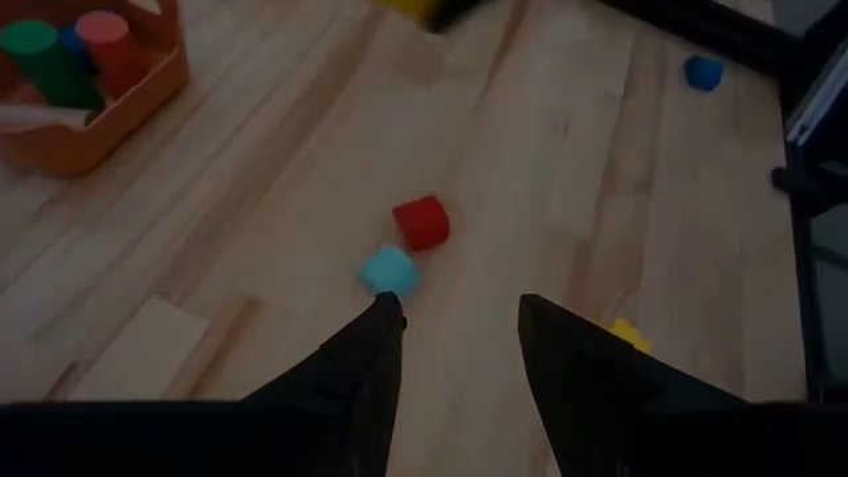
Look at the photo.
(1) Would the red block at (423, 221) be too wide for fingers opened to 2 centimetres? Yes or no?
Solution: Yes
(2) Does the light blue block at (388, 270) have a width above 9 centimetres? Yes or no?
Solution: No
